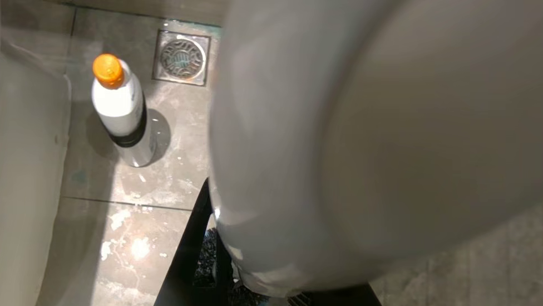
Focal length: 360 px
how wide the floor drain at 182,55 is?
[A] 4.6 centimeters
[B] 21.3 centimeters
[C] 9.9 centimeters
C
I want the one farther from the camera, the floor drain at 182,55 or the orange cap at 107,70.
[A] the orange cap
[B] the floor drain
B
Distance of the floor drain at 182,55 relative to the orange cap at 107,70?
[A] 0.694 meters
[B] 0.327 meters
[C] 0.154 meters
B
